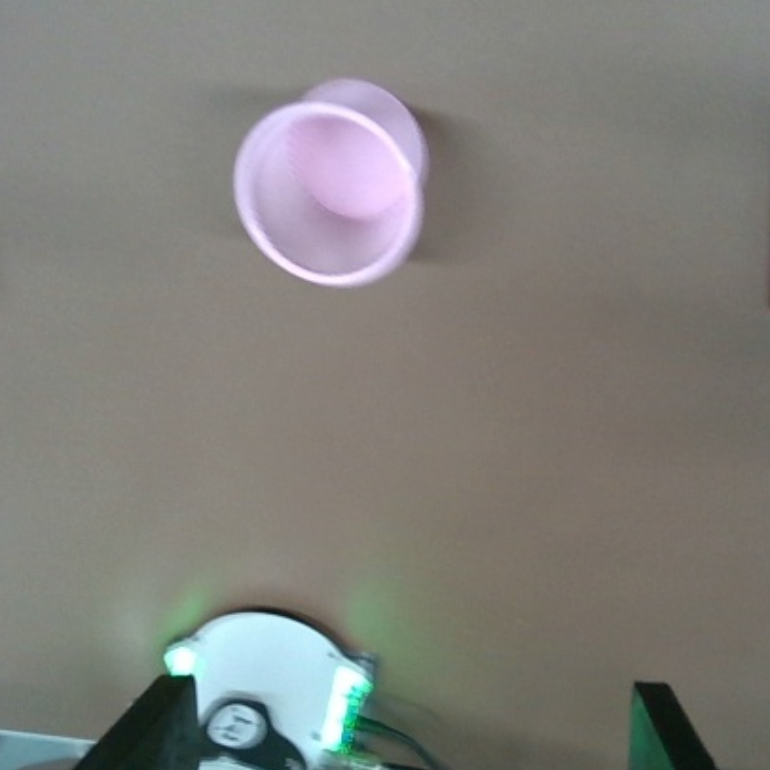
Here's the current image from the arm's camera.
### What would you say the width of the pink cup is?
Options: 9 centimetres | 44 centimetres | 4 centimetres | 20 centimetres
9 centimetres

